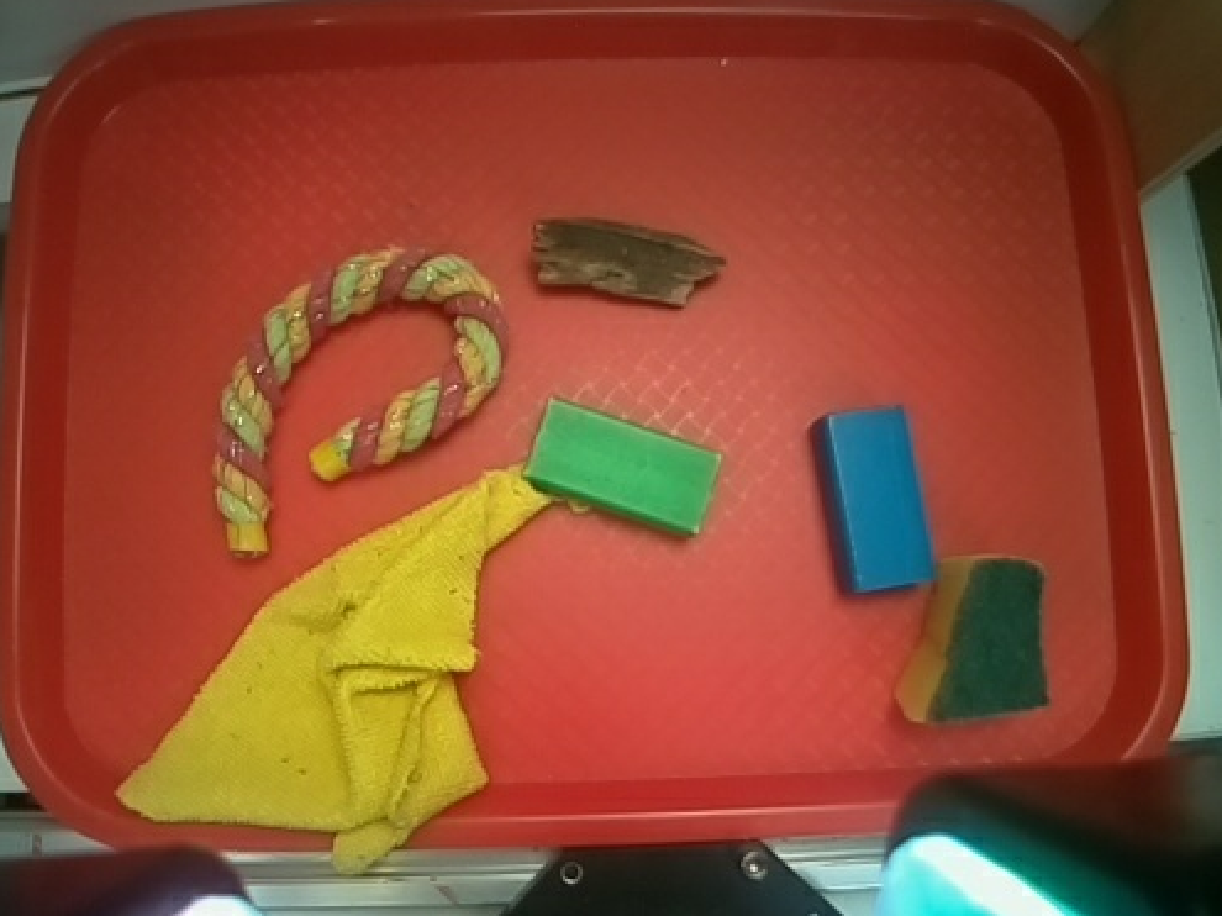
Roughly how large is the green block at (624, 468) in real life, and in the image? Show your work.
Real size ≈ 5.8 cm
Edge pixels: (535, 440), (712, 497)
Apparent size = √((712 - 535)² + (497 - 440)²) = 186 px
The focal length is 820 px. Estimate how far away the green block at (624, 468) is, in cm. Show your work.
Distance from the camera = focal length × real size / apparent size = 820 × 5.8 / 186 = 25.6 cm
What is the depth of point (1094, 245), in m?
0.271
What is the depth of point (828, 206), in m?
0.279
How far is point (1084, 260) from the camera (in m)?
0.274
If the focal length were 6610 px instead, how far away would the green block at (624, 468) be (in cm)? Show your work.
Distance from the camera = focal length × real size / apparent size = 6610 × 5.8 / 186 = 206.1 cm
